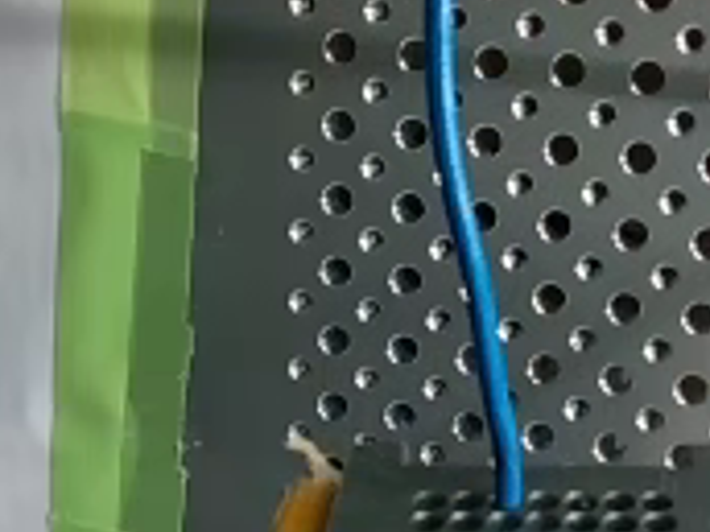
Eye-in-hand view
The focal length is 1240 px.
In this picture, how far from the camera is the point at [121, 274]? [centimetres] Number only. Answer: 36.8
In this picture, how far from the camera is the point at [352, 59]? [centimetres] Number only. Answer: 32.9
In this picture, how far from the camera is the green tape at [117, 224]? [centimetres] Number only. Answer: 36.5
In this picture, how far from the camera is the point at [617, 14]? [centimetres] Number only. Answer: 30.3
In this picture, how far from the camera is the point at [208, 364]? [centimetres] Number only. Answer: 36.6
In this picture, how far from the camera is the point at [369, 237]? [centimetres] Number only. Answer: 34.2
